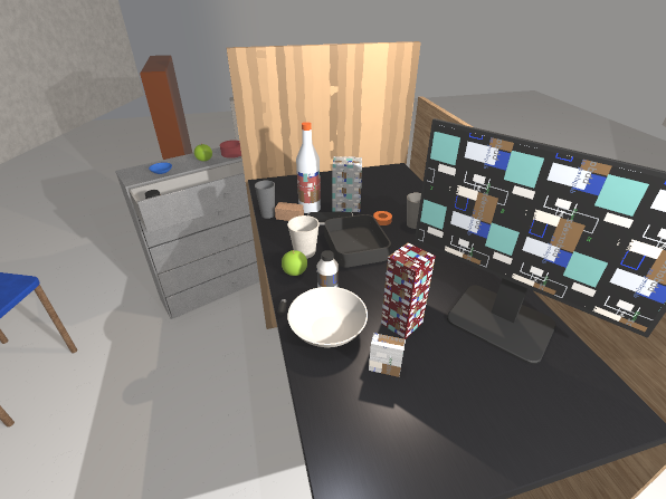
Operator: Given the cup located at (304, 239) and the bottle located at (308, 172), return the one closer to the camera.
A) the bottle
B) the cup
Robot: B)
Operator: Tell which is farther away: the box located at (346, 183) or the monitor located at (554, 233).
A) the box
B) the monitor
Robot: A)
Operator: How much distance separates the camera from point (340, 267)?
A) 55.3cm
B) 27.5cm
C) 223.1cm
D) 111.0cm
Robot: D)
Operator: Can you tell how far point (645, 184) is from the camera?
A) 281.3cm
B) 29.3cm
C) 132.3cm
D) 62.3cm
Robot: D)
